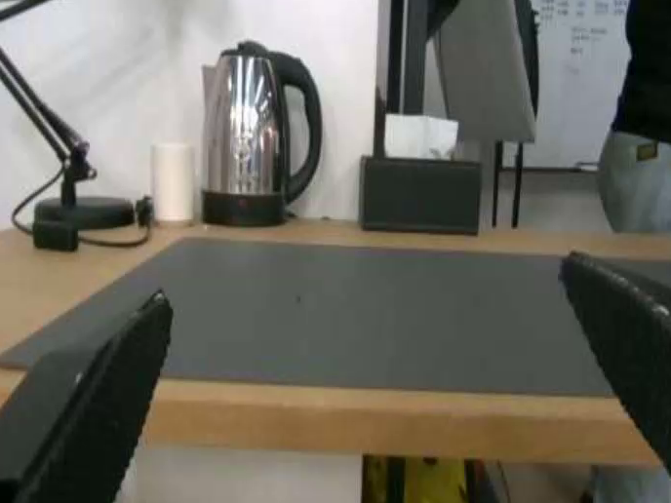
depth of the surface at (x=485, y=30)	169.5 centimetres
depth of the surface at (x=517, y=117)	174.0 centimetres
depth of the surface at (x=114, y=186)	88.3 centimetres
